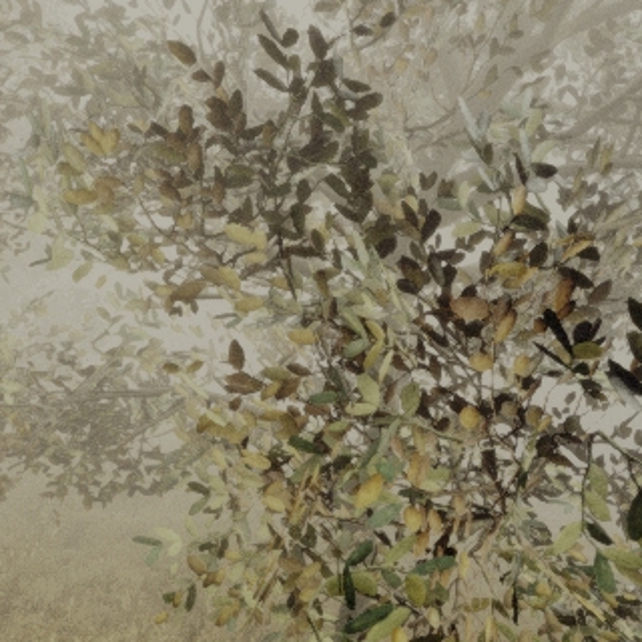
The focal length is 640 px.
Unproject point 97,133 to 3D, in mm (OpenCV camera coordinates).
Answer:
(-1054, -916, 3407)

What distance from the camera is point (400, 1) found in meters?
4.66

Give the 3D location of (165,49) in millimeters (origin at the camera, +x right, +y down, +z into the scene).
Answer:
(-1549, -2859, 7222)

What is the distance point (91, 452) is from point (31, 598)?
76.0 inches

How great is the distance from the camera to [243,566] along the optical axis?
4.81 m

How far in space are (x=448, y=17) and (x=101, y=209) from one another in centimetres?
276

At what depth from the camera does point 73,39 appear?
20.3ft

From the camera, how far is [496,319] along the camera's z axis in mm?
2091

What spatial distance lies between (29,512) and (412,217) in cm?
1170

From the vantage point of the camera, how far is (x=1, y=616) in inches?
329

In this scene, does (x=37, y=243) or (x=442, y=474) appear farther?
(x=37, y=243)

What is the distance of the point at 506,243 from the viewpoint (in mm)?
1899

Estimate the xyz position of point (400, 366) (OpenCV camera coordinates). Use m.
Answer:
(0.43, 0.24, 3.27)

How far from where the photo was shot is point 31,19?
26.2 feet

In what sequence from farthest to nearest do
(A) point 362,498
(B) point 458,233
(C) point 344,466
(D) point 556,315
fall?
(B) point 458,233
(C) point 344,466
(D) point 556,315
(A) point 362,498

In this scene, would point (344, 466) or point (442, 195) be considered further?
point (442, 195)

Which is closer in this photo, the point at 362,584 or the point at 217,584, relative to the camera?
the point at 362,584

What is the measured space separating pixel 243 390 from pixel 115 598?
6.77m

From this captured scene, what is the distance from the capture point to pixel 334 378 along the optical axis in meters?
3.45

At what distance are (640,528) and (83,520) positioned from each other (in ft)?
40.9

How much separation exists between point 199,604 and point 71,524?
393 cm

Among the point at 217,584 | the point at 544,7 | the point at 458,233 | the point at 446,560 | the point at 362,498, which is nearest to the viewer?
the point at 362,498

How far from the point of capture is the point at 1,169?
25.1 ft
